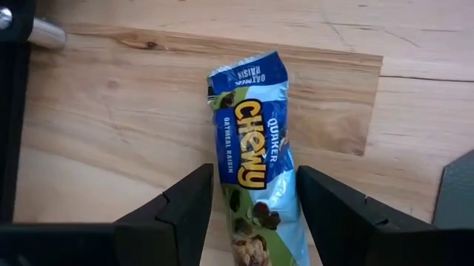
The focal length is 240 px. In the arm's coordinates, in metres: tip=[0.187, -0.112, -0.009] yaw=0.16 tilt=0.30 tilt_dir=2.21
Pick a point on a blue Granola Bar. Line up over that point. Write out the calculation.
Blue Granola Bar: pixel (255, 159)
Spot straight below the gripper: (261, 177)
Gap right in the image ~ -0.002 m
Gap up in the image ~ 0.011 m
Image right, in the arm's axes = (cos(yaw), sin(yaw)) = (cos(0.16), sin(0.16)) = (0.987, 0.159)
Image up, in the arm's axes = (-sin(yaw), cos(yaw)) = (-0.159, 0.987)
Move = gap right * image right + gap up * image up = -0.002 * (0.987, 0.159) + 0.011 * (-0.159, 0.987) = (-0.004, 0.011) m
Target = tip + move = (0.187, -0.112) + (-0.004, 0.011) = (0.183, -0.101) m
Length of the move = sqrt((-0.004)**2 + 0.011**2) = 0.012 m
Lined up before moving (within 0.02 m)? 0.012 < 0.02, so yes
